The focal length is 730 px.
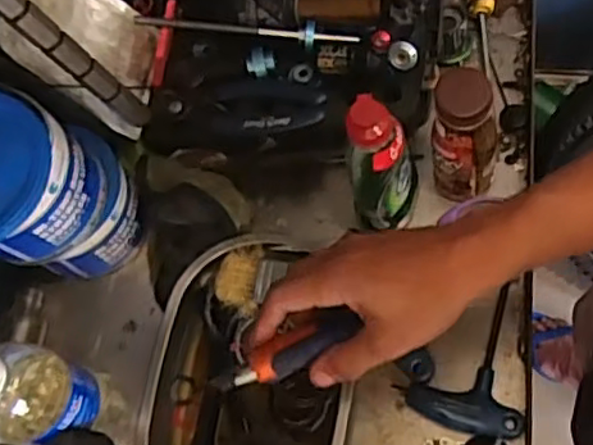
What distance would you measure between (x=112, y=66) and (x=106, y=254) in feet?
0.50

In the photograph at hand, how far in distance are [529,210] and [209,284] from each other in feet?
0.91

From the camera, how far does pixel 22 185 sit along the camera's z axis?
482mm

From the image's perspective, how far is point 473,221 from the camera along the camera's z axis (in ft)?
1.47

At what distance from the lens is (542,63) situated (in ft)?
3.87

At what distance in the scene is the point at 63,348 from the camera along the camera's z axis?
641 millimetres

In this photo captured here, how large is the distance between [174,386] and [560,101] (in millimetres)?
855

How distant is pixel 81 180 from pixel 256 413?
213 mm

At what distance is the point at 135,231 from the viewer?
0.63 meters

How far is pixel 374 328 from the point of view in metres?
0.46

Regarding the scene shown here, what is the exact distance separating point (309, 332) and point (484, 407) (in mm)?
148

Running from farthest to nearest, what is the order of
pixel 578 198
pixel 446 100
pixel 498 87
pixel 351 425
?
pixel 498 87
pixel 351 425
pixel 446 100
pixel 578 198

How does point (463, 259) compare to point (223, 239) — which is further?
point (223, 239)

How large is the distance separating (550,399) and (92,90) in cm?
104.4

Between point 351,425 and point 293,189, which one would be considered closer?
point 351,425

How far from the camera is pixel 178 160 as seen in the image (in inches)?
24.68

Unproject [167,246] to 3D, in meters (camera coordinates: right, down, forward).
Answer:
(-0.103, 0.019, 0.617)

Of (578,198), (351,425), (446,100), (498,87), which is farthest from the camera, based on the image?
(498,87)

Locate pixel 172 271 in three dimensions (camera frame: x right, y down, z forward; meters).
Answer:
(-0.100, 0.039, 0.622)

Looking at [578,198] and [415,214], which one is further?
[415,214]

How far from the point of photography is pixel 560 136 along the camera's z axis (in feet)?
3.58

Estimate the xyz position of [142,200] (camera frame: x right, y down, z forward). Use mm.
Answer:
(-124, -19, 622)

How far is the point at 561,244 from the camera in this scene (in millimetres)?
434
